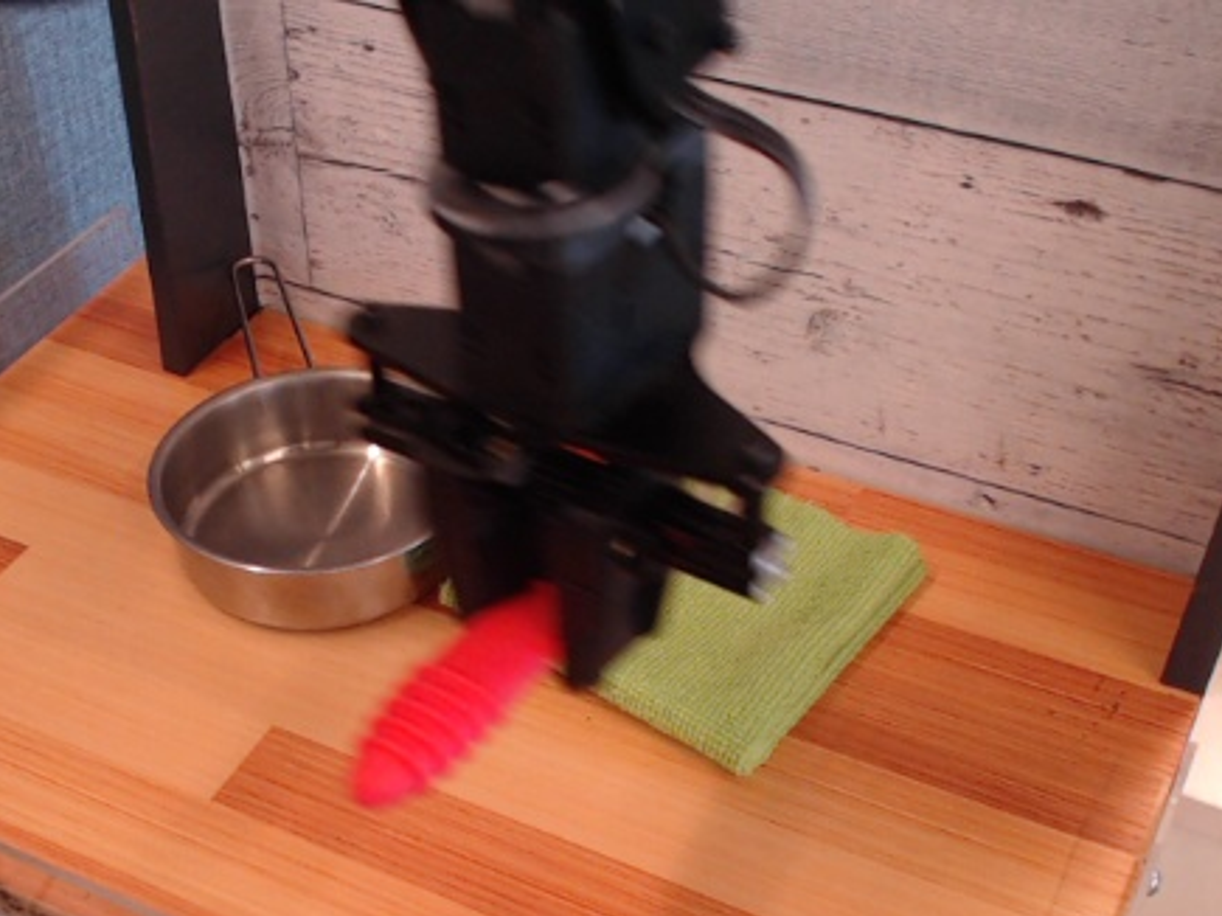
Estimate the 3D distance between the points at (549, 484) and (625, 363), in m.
0.032
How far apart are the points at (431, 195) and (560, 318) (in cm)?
3.1
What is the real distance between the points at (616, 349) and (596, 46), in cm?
6.0
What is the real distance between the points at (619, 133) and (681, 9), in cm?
2.2
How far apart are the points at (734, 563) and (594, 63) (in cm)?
9.6
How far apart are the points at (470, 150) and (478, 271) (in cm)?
2.4
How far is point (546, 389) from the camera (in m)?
0.317
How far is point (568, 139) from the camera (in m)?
0.279
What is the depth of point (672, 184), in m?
0.312
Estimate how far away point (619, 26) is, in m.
0.263
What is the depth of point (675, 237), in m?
0.320
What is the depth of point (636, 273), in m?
0.314
